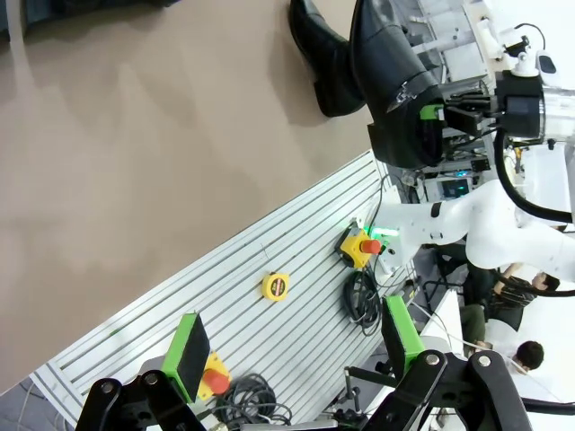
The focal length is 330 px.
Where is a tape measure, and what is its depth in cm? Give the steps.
Position in the image: (274, 285)
Opposite edges: (274, 273), (274, 301)
Size in pixels = 301 - 273 = 28 px
Real size: about 6.0 cm
Depth = focal length * real size / size in pixels = 330 * 6.0 / 28 = 70.7 cm
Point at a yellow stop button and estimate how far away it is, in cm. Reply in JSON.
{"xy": [357, 246], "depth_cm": 80.7}
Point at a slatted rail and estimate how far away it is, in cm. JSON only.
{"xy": [269, 314], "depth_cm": 70.3}
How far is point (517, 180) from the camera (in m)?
2.377
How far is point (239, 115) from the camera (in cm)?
49.2
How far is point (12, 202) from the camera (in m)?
0.279
